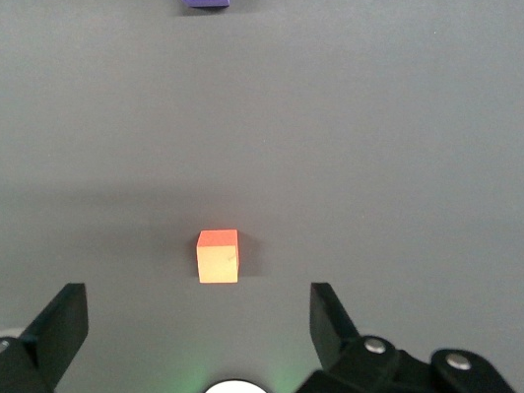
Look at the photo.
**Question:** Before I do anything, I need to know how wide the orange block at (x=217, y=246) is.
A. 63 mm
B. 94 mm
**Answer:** A.

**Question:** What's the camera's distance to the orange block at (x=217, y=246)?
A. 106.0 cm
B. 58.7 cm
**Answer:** B.

